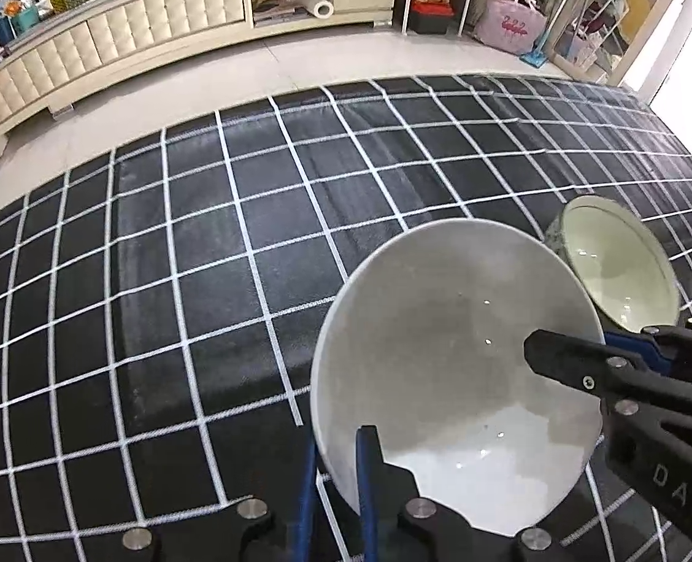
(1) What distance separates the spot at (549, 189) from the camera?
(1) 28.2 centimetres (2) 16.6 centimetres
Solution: 1
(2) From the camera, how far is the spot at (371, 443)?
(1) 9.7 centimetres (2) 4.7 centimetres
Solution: 1
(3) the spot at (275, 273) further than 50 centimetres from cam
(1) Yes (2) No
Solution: 2
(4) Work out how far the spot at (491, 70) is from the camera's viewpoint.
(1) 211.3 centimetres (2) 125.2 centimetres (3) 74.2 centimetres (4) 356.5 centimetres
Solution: 2
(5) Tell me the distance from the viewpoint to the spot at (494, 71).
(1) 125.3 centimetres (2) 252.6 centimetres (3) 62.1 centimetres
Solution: 1
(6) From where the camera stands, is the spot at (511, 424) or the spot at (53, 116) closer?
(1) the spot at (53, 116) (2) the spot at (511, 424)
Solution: 2
